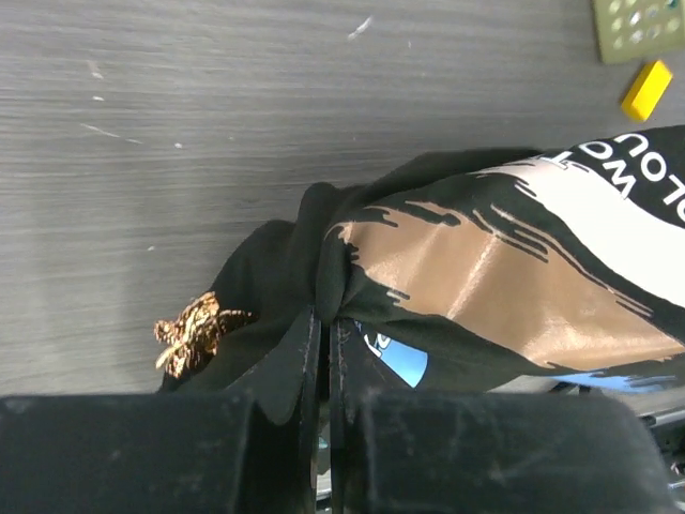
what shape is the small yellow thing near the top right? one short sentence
It's a rectangular block.
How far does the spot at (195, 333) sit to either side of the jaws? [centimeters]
Left by 4.4cm
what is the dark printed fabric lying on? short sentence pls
It's lying on a grey wood-grain surface.
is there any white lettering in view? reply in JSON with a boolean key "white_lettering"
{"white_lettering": true}
